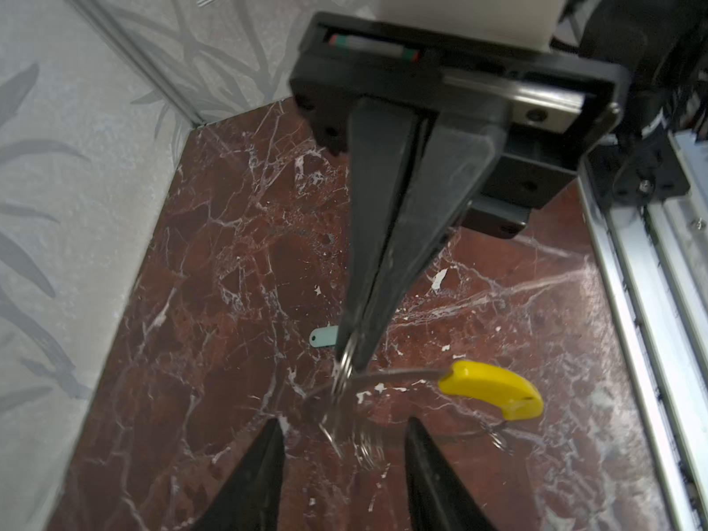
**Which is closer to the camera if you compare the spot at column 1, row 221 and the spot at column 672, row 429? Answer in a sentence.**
The spot at column 672, row 429 is nearer the lens.

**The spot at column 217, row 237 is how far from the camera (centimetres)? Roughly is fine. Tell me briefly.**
Maybe 52 cm.

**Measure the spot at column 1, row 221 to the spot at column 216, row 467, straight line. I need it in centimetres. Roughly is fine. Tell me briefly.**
46 cm

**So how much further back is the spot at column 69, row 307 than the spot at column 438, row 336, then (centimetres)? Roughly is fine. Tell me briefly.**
About 16 cm.

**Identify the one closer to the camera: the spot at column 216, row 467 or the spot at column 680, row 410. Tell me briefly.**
the spot at column 680, row 410

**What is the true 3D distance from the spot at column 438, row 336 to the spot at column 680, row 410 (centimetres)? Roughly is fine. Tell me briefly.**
approx 19 cm

